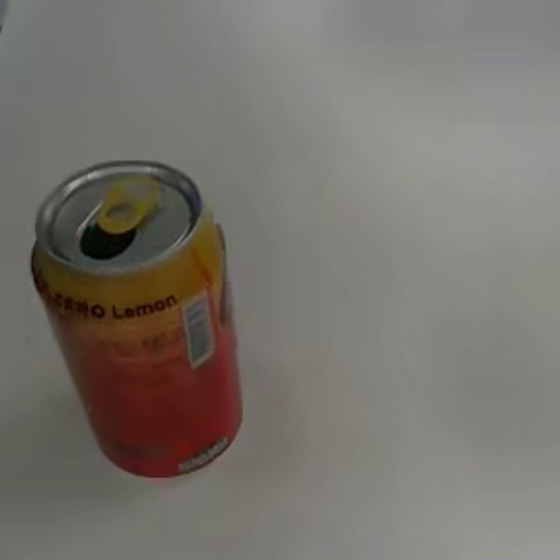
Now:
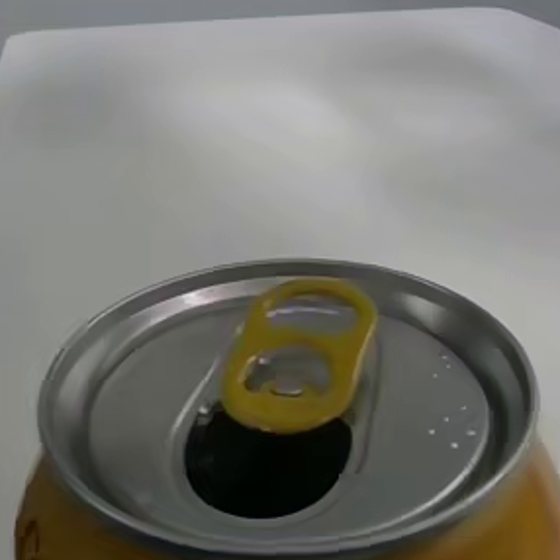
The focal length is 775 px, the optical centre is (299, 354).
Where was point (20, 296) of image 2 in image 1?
[56, 99]
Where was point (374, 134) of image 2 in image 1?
out of view
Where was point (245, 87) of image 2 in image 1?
out of view
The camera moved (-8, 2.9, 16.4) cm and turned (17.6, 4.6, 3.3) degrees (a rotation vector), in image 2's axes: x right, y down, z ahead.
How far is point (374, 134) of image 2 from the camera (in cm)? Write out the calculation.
In image 1: out of view, so can't triangulate
Estimated depth ≈ 57.7 cm
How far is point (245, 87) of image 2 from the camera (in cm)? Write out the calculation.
In image 1: out of view, so can't triangulate
Estimated depth ≈ 69.1 cm
